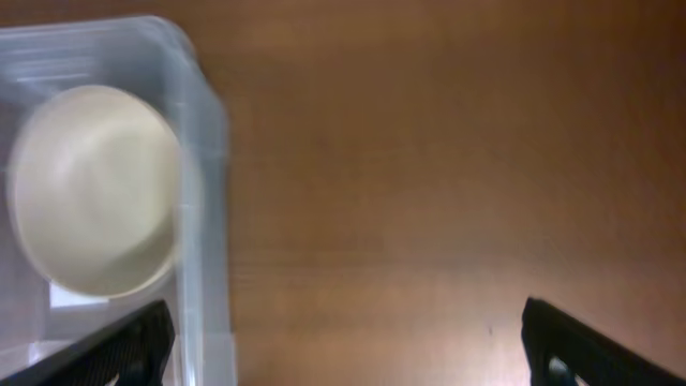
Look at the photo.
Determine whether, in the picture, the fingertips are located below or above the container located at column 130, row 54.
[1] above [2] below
[2] below
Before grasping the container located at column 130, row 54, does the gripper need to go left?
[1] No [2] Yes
[2] Yes
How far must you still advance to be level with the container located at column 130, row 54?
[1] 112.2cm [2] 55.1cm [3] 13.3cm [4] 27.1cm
[4] 27.1cm
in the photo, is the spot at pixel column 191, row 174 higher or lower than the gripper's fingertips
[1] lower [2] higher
[2] higher
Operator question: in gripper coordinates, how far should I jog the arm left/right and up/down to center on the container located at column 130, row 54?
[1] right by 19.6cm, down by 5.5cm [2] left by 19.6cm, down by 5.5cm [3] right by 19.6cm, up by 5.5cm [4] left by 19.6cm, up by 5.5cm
[4] left by 19.6cm, up by 5.5cm
